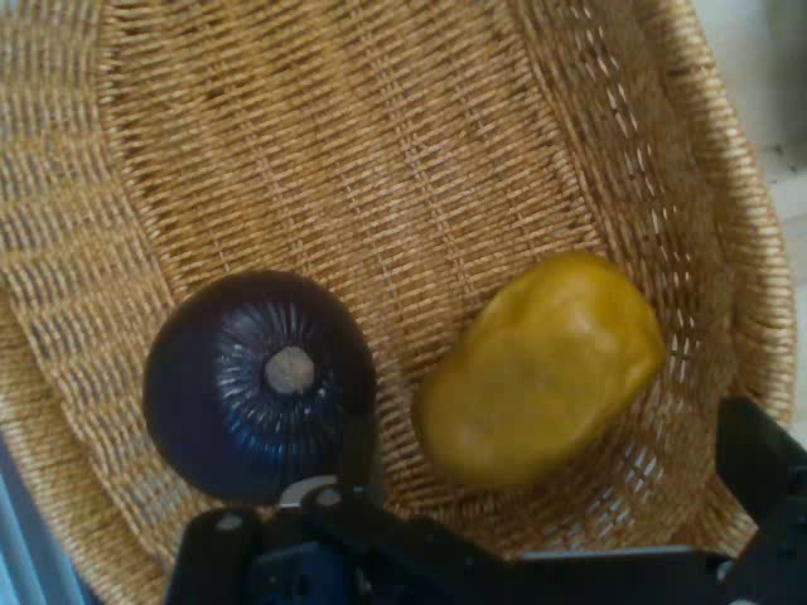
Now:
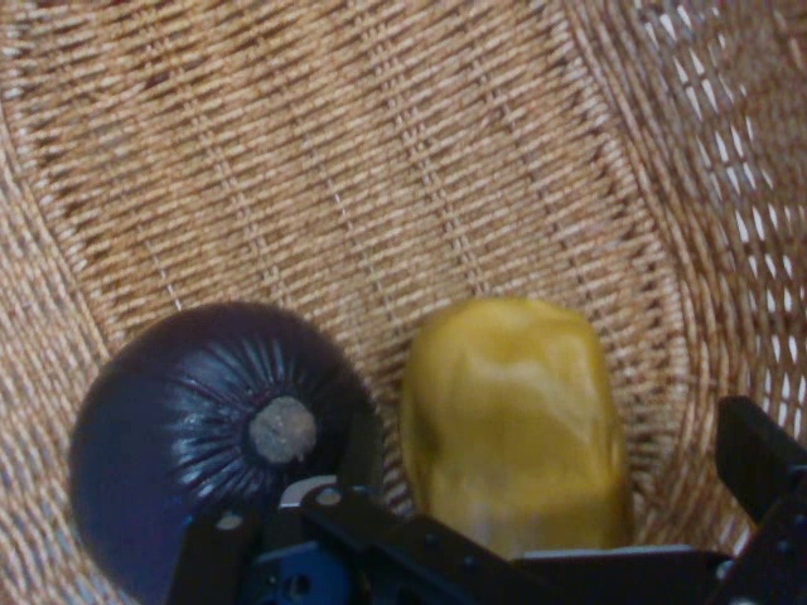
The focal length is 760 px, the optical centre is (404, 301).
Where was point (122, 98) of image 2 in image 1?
[189, 107]
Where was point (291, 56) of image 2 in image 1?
[316, 78]
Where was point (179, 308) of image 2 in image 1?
[228, 270]
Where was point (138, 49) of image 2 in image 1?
[201, 69]
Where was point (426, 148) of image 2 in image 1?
[418, 152]
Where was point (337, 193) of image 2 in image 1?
[348, 185]
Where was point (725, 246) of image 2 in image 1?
[643, 236]
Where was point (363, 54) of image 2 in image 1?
[371, 78]
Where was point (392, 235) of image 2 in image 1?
[390, 219]
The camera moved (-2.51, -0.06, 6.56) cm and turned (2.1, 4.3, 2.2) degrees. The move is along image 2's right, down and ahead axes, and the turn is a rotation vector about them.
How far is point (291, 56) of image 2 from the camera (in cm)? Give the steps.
Same point in image 1: (316, 78)
Lens distortion: small
Without the rotation = (316, 78) rotated by (-2.1, -4.3, -2.2) degrees = (251, 110)
Parallax in y = 110 - 56 = 54 px
Pixels from centre = 110 - 301 = -191 px
Depth = (focal length × move down - pixels from centre × move ahead) / parallax = (760 × (-0.06) - (-191) × 6.56) / 54 = (-45.6 - (-1252.96)) / 54 = 1207.36 / 54 = 22.4 cm
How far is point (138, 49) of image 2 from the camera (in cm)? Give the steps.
Same point in image 1: (201, 69)
Lens distortion: small
Without the rotation = (201, 69) rotated by (-2.1, -4.3, -2.2) degrees = (133, 103)
Parallax in y = 103 - 49 = 54 px
Pixels from centre = 103 - 301 = -198 px
Depth = (focal length × move down - pixels from centre × move ahead) / parallax = (760 × (-0.06) - (-198) × 6.56) / 54 = (-45.6 - (-1298.88)) / 54 = 1253.28 / 54 = 23.2 cm
